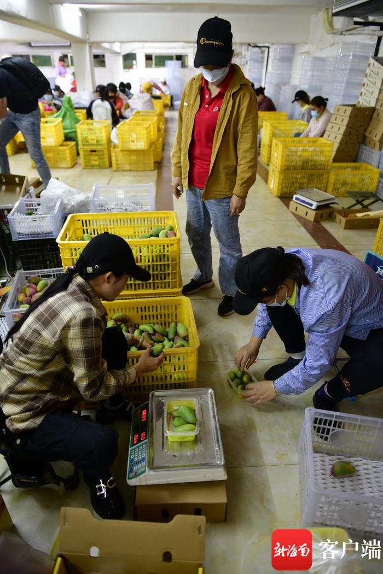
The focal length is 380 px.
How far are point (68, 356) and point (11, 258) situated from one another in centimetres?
246

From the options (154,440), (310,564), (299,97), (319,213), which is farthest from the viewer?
(299,97)

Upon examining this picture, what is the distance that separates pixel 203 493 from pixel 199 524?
379 millimetres

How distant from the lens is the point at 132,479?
1603mm

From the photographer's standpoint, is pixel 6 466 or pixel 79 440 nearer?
pixel 79 440

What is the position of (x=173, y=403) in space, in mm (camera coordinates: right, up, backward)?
(-93, -590, -1908)

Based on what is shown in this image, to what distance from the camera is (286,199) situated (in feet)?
18.1

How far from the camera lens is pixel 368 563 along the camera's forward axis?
156 centimetres

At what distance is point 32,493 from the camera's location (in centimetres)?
179

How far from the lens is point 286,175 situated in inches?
214

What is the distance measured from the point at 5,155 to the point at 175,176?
9.73 feet

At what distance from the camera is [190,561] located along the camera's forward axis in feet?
4.05

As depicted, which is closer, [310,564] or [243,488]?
[310,564]

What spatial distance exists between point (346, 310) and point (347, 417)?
0.53 m

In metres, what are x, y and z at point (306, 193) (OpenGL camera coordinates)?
(1.52, 1.24, -4.98)

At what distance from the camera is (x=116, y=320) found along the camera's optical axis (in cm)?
240

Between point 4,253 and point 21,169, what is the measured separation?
4004 millimetres

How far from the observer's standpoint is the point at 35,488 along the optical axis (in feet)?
5.94

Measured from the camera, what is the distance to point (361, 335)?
187 centimetres

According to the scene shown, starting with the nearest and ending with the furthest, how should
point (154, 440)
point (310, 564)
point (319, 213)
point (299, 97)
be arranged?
point (310, 564)
point (154, 440)
point (319, 213)
point (299, 97)

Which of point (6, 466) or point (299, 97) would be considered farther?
point (299, 97)

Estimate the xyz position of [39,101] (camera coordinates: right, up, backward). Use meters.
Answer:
(-3.73, 4.57, -9.28)

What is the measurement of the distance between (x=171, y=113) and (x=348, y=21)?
30.9 ft
